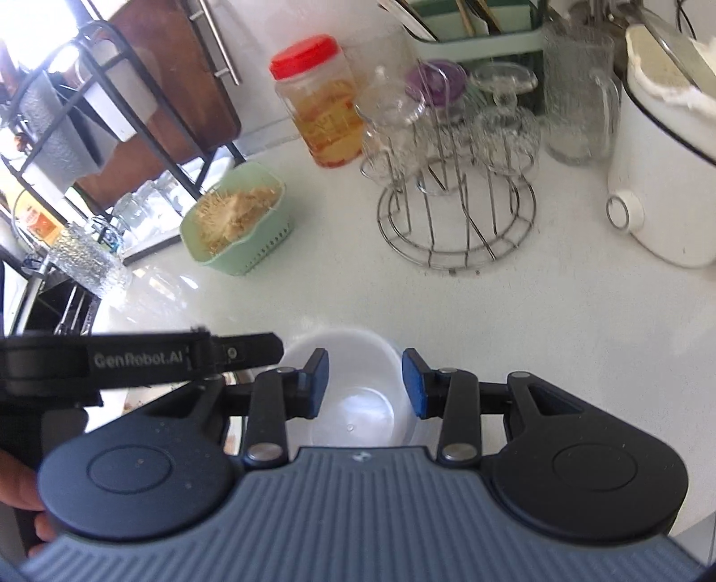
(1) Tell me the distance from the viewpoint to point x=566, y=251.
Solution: 267 mm
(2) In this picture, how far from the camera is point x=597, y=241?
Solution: 260 mm
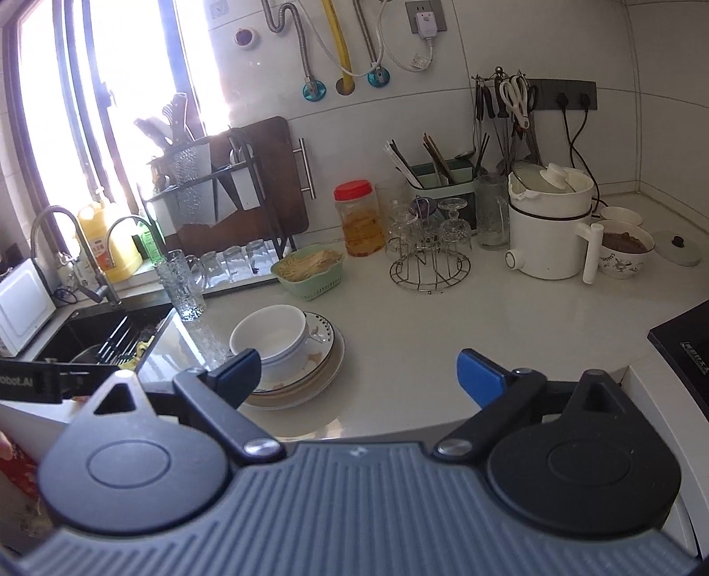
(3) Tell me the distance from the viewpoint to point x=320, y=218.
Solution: 860 mm
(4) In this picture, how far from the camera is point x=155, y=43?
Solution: 642 mm
